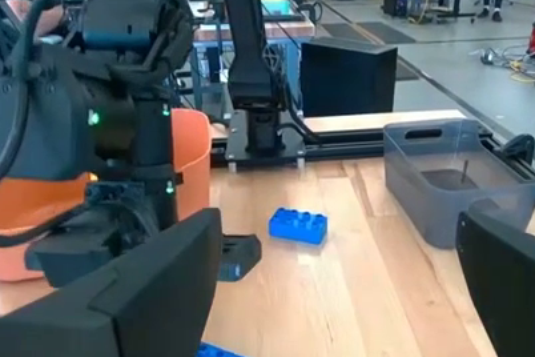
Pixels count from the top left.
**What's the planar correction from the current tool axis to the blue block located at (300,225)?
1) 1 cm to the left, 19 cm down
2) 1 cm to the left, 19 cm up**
1

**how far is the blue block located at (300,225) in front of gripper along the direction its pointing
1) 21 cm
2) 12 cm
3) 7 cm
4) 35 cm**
4

